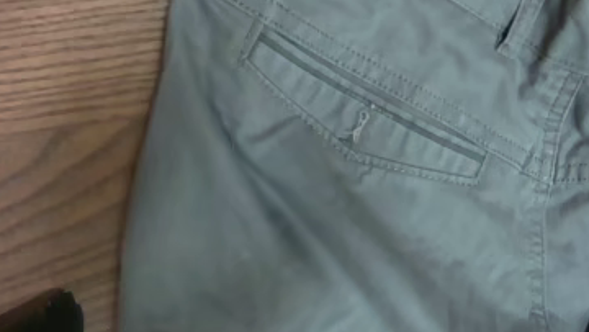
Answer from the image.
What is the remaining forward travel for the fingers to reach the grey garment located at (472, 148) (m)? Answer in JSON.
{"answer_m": 0.180}
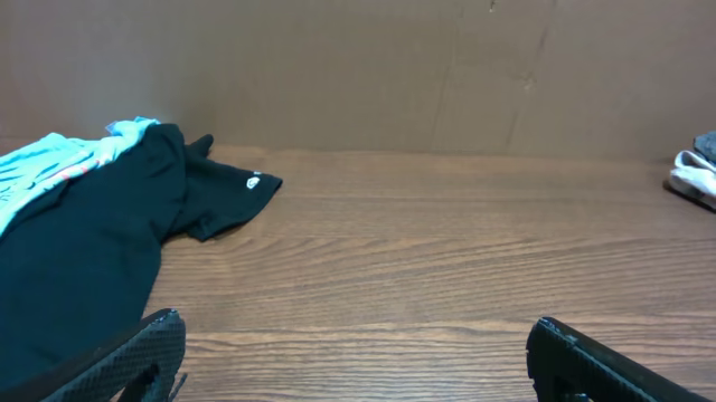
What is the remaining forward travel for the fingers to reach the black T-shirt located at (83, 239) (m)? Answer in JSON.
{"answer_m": 0.193}
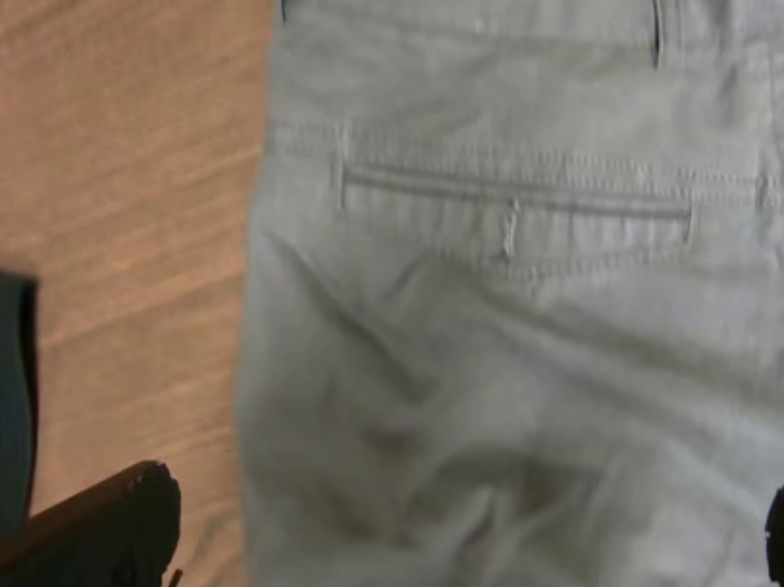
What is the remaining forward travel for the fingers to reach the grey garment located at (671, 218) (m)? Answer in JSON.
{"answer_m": 0.161}
